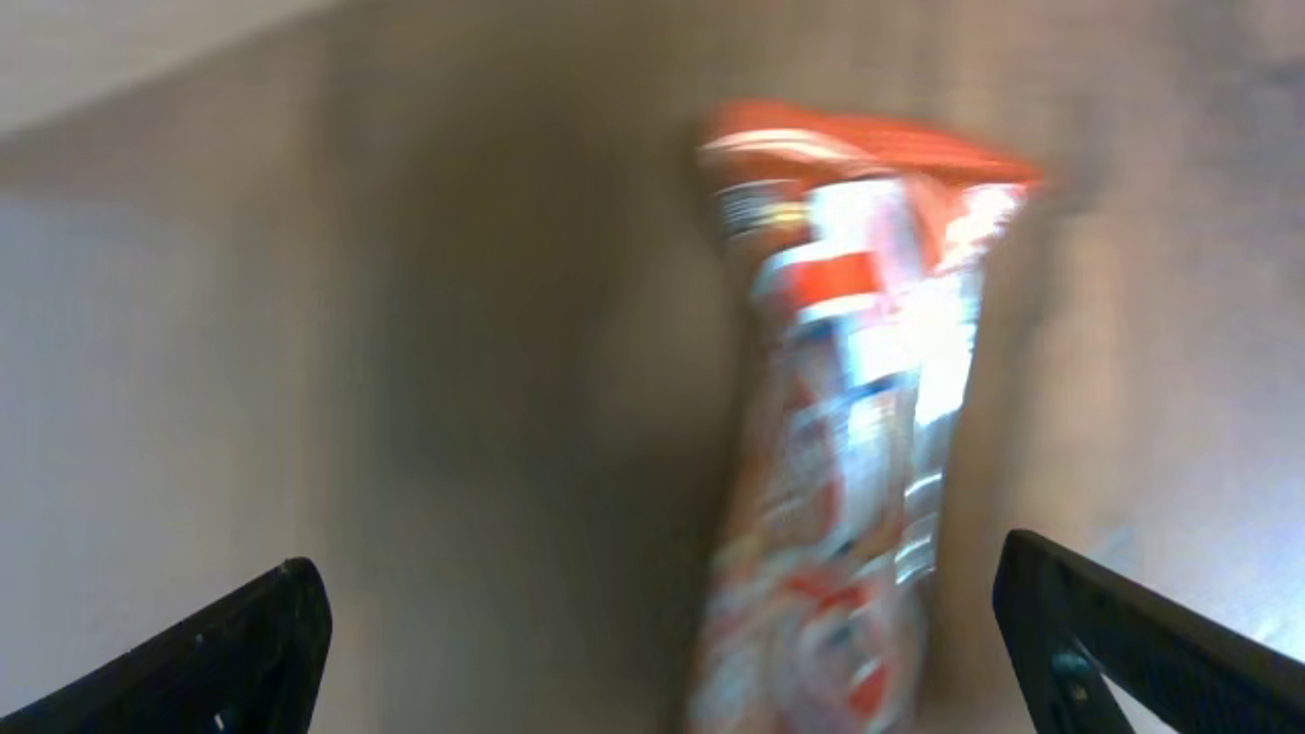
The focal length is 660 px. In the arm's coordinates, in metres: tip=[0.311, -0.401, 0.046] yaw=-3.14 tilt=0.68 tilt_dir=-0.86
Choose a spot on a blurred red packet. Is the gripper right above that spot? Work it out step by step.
Blurred red packet: at (857, 410)
Going straight down, the gripper lands at: (761, 542)
Offset right in the image ≈ 0.020 m
Offset up in the image ≈ 0.029 m
Image right, in the arm's axes = (cos(yaw), sin(yaw)) = (cos(-3.14), sin(-3.14)) = (-1.000, -0.002)
Image up, in the arm's axes = (-sin(yaw), cos(yaw)) = (0.002, -1.000)
Move = offset right × image right + offset up × image up = 0.020 × (-1.000, -0.002) + 0.029 × (0.002, -1.000) = (-0.020, -0.029) m
New position = tip + move = (0.311, -0.401) + (-0.020, -0.029) = (0.291, -0.430) m
Distance to move = √((-0.020)² + (-0.029)²) = 0.035 m
Lined up (within 0.02 m)? 0.035 ≥ 0.02, so no
